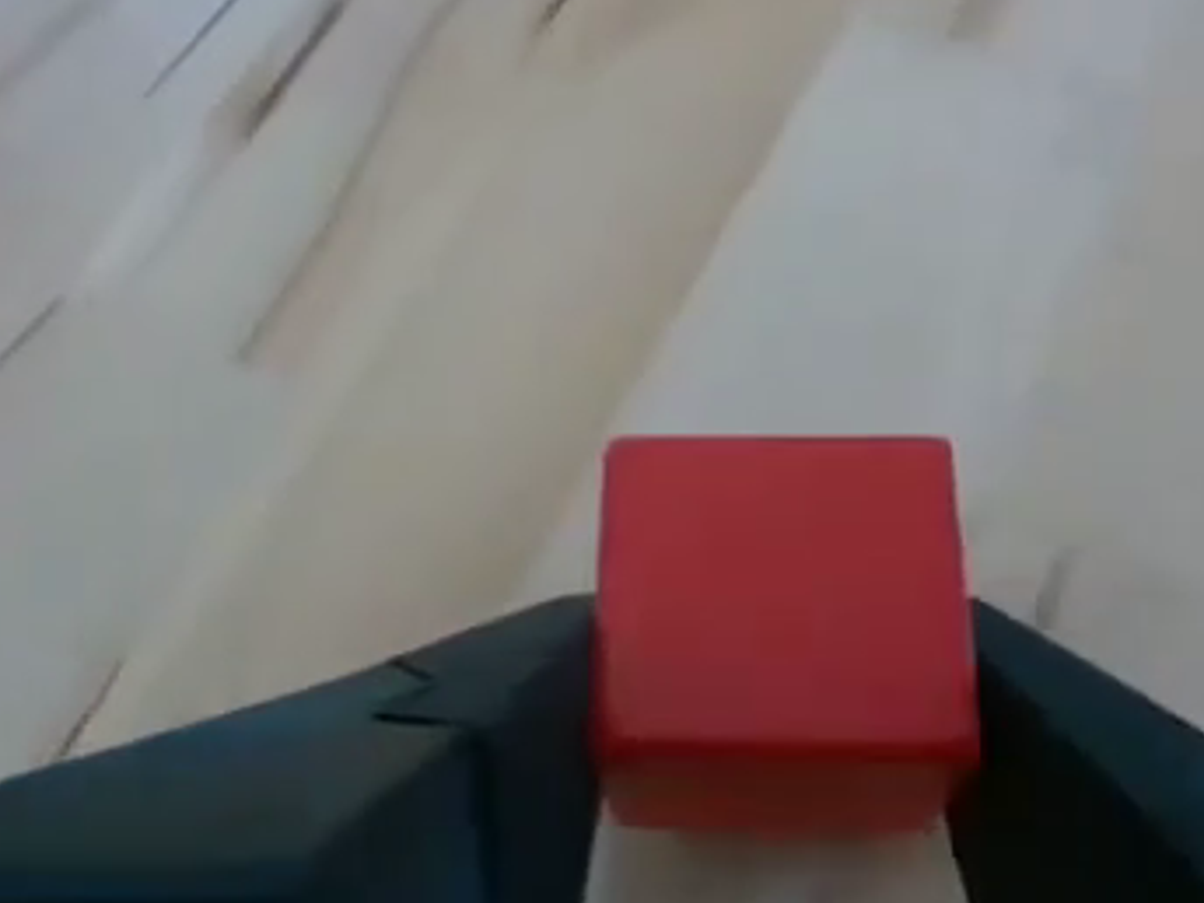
- how far away is the small red block from the camera in this shot
Tell me briefly.
- Somewhere near 92 mm.
- What's the minimum gripper opening that fits around the small red block? Tell me briefly.
- About 31 mm.
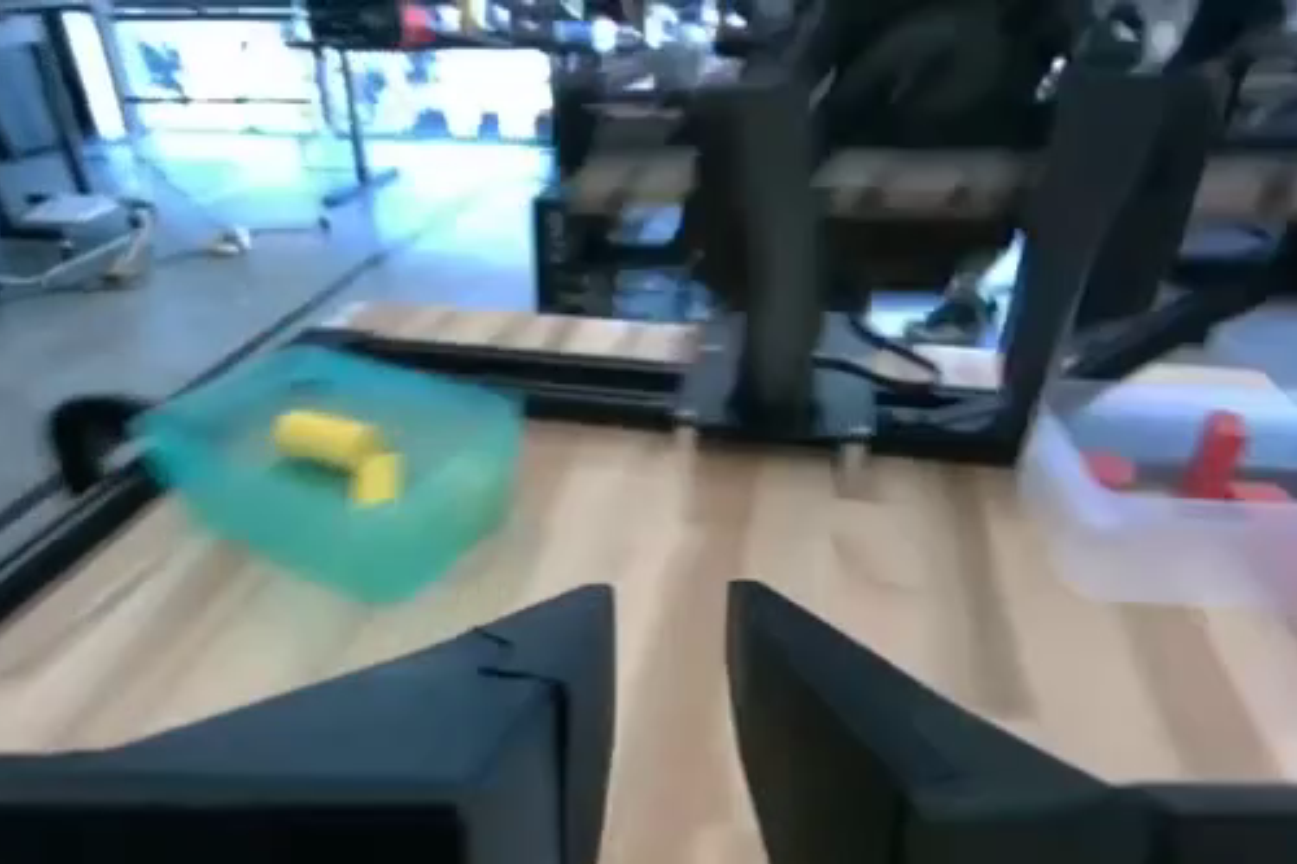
- how far away is the teal tray from the camera in this shot
Tell me briefly.
- Somewhere near 424 mm.
- What's the minimum gripper opening that fits around the teal tray? Tell me briefly.
- About 203 mm.
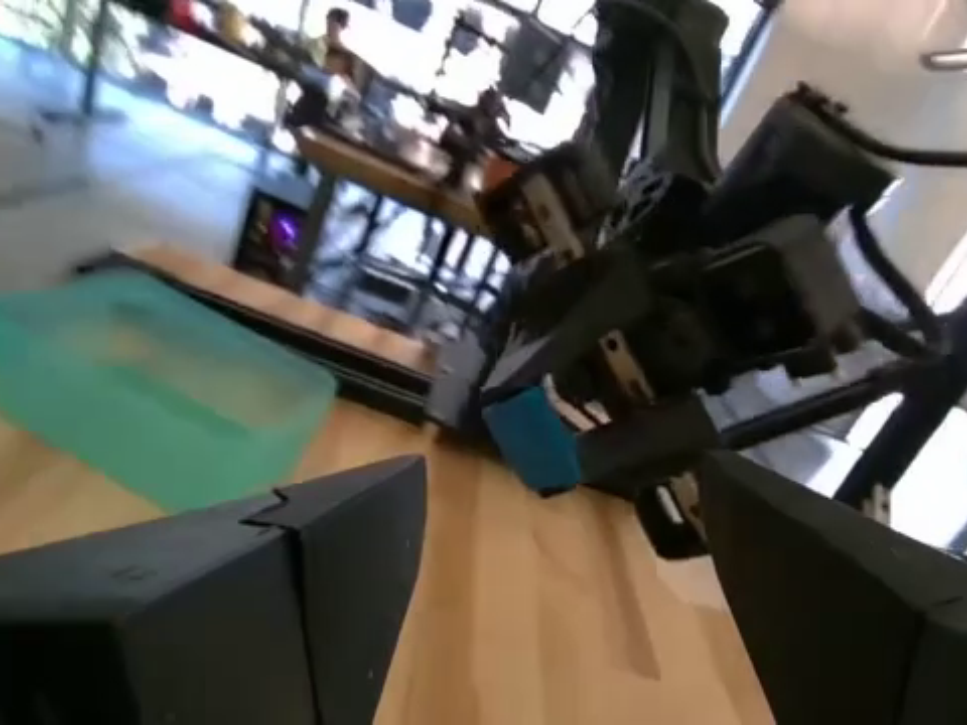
- how far away is the small blue block from the camera in this shot
Tell me briefly.
- Somewhere near 207 mm.
- What's the minimum gripper opening that fits around the small blue block? Tell me briefly.
- About 22 mm.
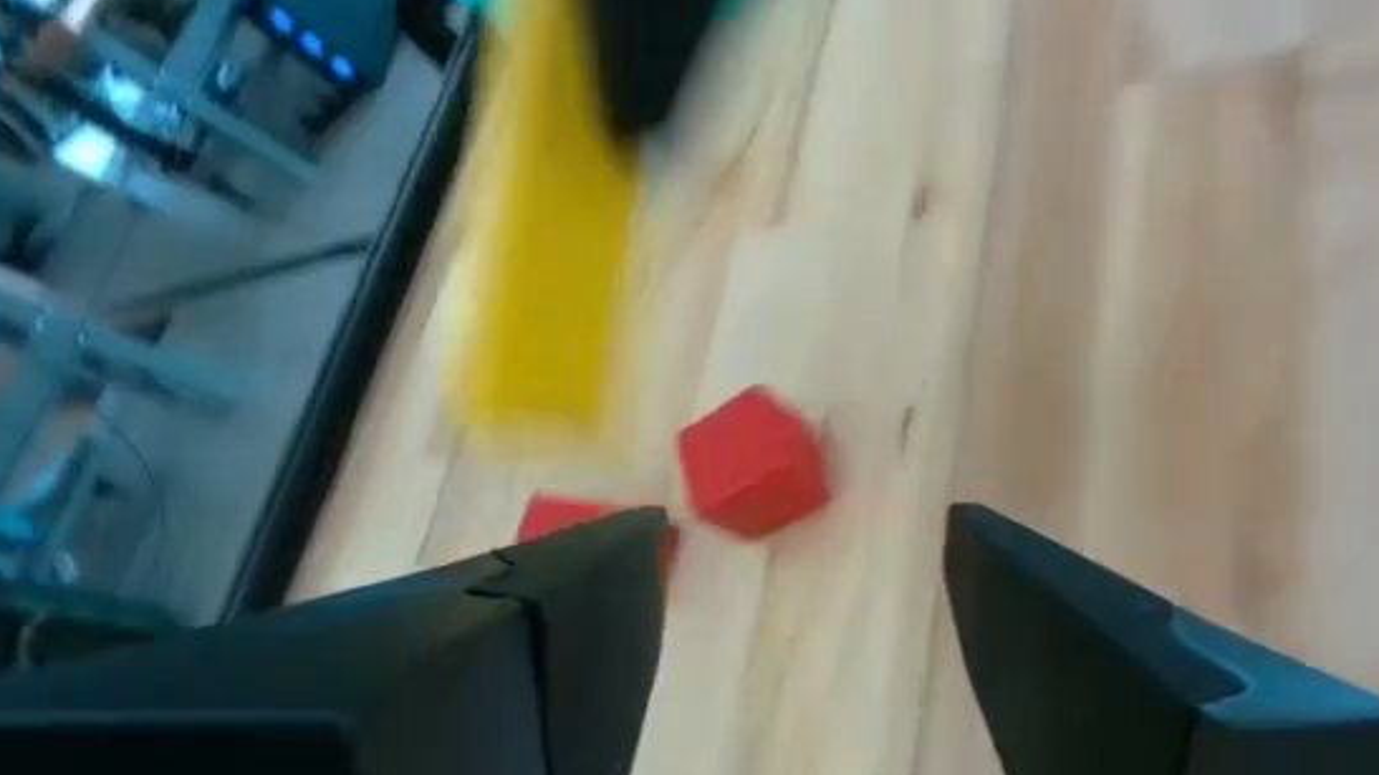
- how far away is the red block near (751, 448) from the camera in this shot
Tell me briefly.
- Somewhere near 224 mm.
- What's the minimum gripper opening that fits around the red block near (751, 448)? Tell me briefly.
- About 40 mm.
